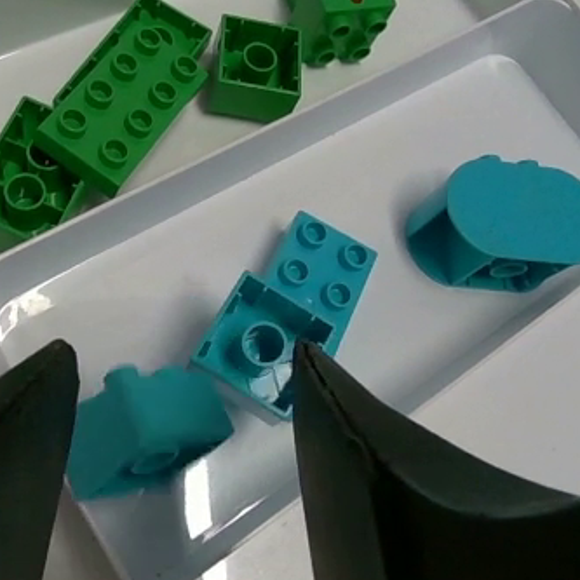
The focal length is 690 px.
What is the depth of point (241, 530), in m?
0.21
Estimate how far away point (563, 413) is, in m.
0.25
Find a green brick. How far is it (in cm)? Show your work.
Pixel: (255, 79)
Edges: (249, 118), (266, 23)
Apparent span = √((266 - 249)² + (118 - 23)²) = 97 px
Physical span ≈ 3.7 cm
Distance = focal length · physical span / apparent span = 690 · 3.7 / 97 = 26.3 cm
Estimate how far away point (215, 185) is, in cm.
24.4
